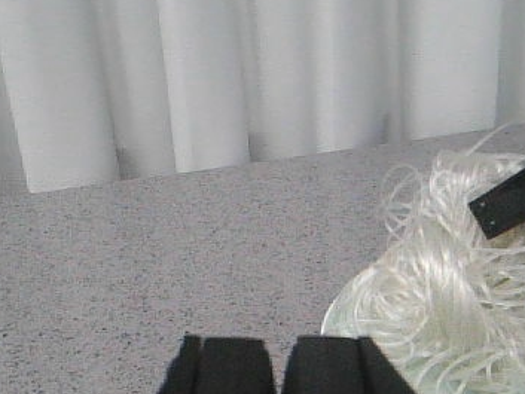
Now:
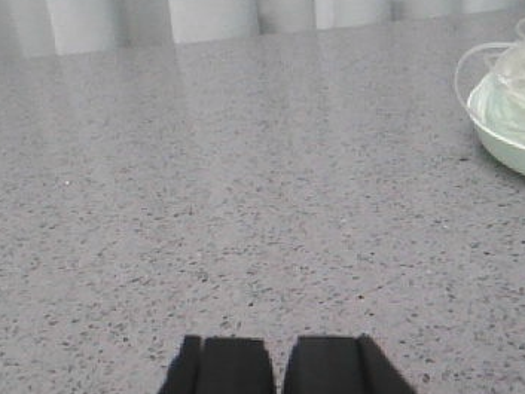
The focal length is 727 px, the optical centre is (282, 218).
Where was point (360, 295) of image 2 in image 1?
out of view
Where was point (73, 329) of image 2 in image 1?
out of view
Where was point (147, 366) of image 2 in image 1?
out of view
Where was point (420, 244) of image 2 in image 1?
out of view
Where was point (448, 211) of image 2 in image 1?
out of view
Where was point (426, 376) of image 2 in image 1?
out of view
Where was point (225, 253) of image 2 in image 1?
out of view
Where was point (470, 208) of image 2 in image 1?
out of view
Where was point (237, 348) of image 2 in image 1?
on the gripper
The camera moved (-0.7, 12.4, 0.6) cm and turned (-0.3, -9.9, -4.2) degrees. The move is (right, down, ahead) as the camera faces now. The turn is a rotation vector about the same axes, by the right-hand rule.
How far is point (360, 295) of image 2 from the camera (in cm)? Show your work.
Same point in image 1: out of view, so can't triangulate
Estimated depth ≈ 26.9 cm
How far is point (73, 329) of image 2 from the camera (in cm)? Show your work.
Same point in image 1: out of view, so can't triangulate
Estimated depth ≈ 27.0 cm
